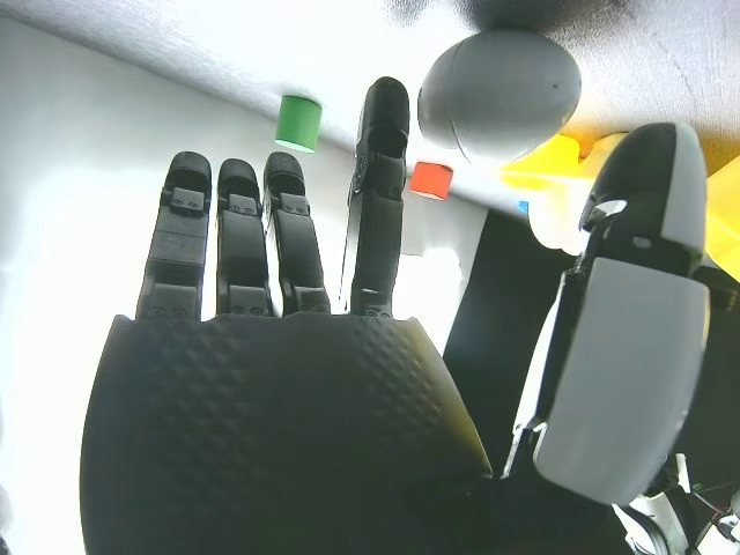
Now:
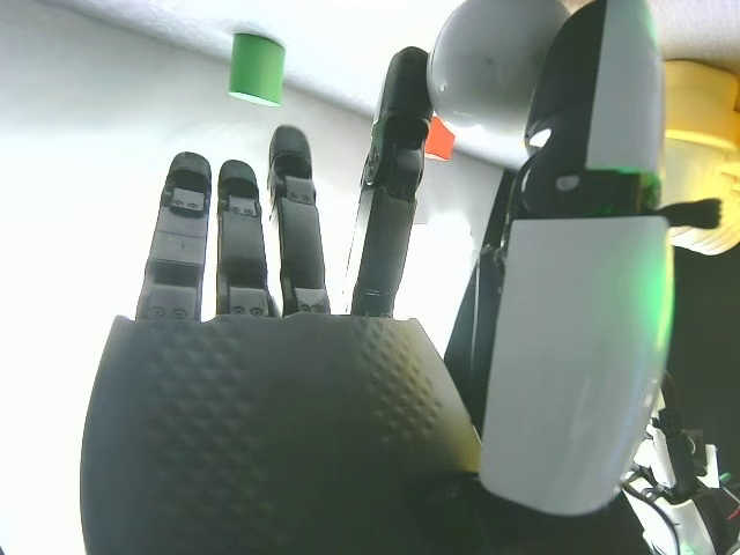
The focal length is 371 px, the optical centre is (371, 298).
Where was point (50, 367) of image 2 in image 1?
[85, 372]
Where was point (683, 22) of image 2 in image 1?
[617, 110]
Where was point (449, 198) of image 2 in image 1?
[442, 234]
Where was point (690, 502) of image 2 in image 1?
[662, 494]
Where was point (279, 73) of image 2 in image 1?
[316, 126]
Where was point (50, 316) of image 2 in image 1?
[92, 324]
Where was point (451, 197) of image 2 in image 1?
[444, 233]
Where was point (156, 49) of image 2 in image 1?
[207, 100]
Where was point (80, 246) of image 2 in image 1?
[126, 263]
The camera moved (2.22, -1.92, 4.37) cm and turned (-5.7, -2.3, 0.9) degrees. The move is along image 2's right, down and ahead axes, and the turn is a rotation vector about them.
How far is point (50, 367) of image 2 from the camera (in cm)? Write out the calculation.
In image 1: (85, 372)
Lens distortion: too large to triangulate
Depth ≈ 28.6 cm
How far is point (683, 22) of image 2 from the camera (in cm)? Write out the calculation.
In image 1: (617, 110)
Lens distortion: too large to triangulate
Depth ≈ 9.9 cm
